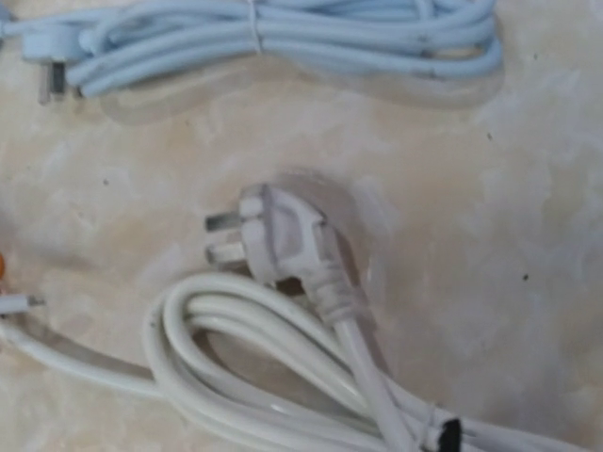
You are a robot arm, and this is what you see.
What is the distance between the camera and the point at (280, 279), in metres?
0.156m

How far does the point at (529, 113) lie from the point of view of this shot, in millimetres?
176mm

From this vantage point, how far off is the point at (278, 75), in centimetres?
20.2cm

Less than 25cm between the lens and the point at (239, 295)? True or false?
true

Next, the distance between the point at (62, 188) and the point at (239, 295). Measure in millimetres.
106mm

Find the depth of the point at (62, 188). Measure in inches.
8.2in

